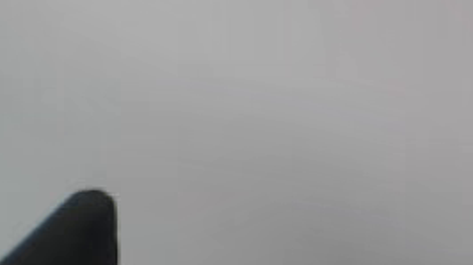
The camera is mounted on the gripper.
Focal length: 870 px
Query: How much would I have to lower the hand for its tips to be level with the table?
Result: Roughly 203 mm
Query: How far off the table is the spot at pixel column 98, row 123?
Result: Roughly 0 mm
